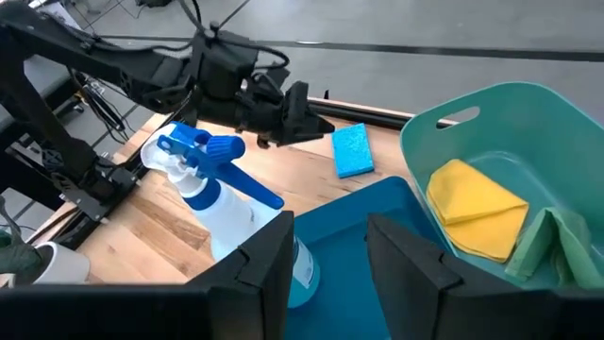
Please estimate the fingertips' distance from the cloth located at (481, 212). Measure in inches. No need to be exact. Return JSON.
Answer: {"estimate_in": 15}
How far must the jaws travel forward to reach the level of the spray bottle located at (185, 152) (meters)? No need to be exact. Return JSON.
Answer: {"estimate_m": 0.10}
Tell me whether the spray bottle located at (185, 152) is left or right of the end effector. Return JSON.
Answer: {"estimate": "left"}
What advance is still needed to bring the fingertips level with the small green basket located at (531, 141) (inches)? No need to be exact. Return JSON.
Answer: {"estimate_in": 12}
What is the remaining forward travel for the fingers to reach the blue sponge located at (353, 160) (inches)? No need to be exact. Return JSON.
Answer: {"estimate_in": 16}
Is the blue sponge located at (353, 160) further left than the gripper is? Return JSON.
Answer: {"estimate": false}
